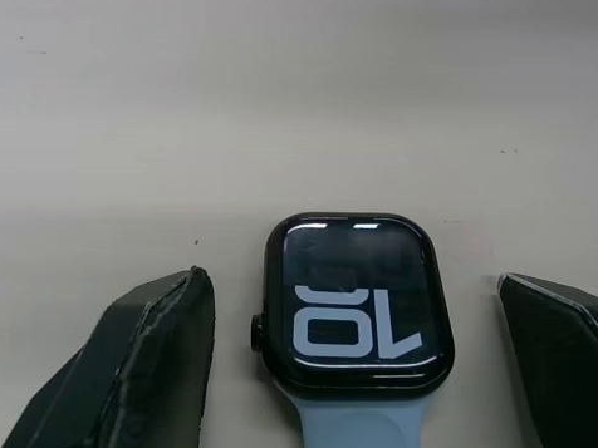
Which is at a greater distance from the camera, the point at (392, 201) or the point at (471, 384)?
Answer:
The point at (392, 201)
I'm checking: the point at (435, 341) further than 0.19 m from the camera?
Answer:
No
Tell me the distance from the viewpoint to the point at (436, 225).
Answer:
0.112 m
What's the depth to the point at (233, 325)?
Answer:
0.098 m
Give me the depth of the point at (380, 274).
Answer:
0.094 m
Can you measure the point at (471, 384) to the point at (436, 225)?
Answer:
0.036 m
Camera-to-point at (142, 328) range?
Answer:
0.070 m
Not the pixel distance, the real one: how far is the point at (392, 201) from the point at (380, 274)?
Answer:
0.027 m
